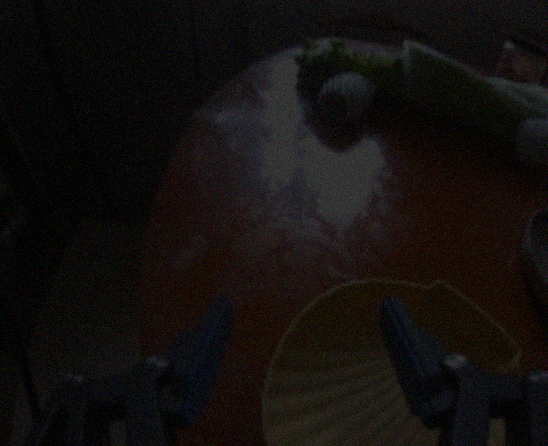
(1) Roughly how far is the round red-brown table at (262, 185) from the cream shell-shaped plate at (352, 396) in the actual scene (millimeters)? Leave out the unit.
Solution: 178
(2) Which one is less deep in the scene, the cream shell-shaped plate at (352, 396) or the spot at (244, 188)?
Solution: cream shell-shaped plate at (352, 396)
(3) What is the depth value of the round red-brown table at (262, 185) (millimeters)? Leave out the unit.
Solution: 255
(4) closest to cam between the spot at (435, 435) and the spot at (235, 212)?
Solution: spot at (435, 435)
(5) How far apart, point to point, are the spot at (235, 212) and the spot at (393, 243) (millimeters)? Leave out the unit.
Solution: 123
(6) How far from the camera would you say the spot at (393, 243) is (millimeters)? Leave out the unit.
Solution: 212
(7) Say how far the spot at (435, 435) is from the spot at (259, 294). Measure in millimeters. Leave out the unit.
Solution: 138
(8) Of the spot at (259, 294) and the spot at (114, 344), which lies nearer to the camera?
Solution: spot at (259, 294)
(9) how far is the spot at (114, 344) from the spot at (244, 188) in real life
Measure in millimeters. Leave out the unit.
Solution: 934
